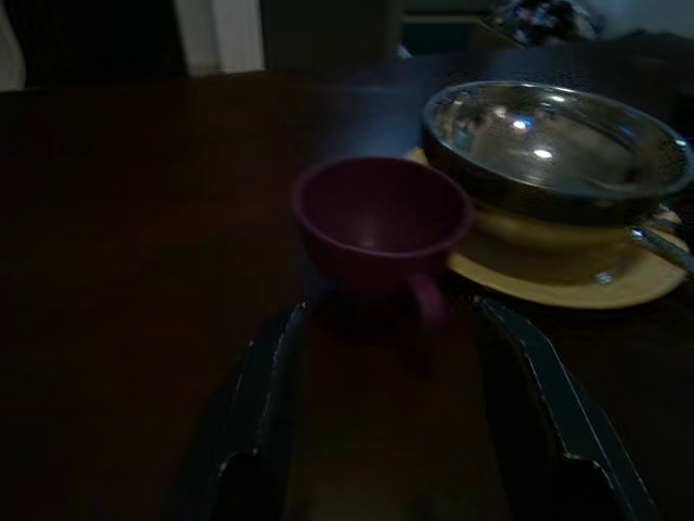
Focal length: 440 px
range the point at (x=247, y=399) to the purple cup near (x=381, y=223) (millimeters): 219
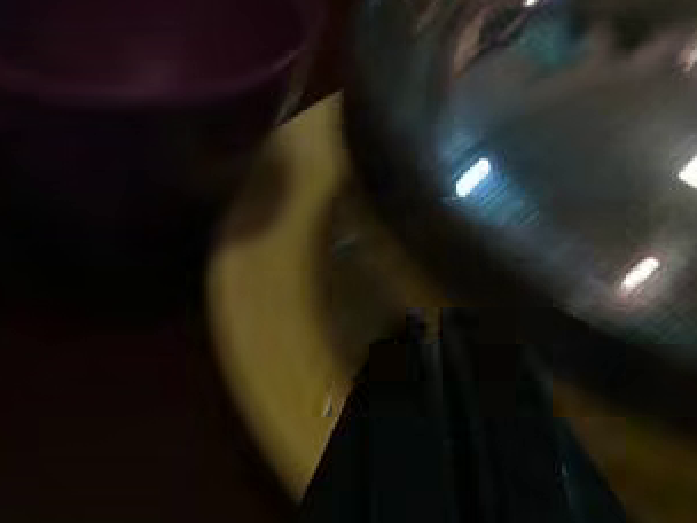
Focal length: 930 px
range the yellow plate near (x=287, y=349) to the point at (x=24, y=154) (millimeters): 73
